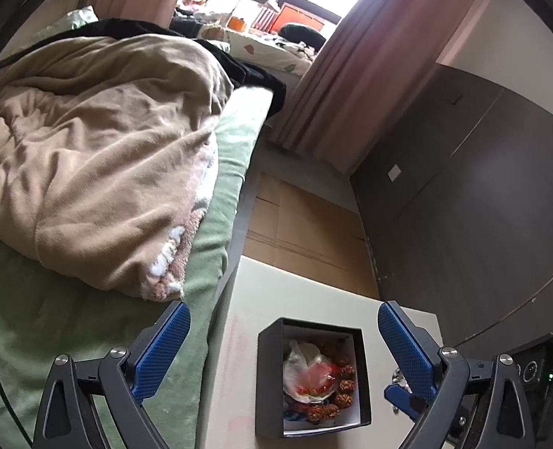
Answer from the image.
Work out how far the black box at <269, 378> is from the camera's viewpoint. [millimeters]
Around 178 millimeters.
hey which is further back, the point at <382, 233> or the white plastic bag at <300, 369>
The point at <382, 233>.
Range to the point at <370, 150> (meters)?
Around 1.546 meters.
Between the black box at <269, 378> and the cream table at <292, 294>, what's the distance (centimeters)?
Around 13.0 centimeters.
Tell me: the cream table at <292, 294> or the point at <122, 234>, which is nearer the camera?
The point at <122, 234>.
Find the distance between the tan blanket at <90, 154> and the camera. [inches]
Around 8.2 inches.
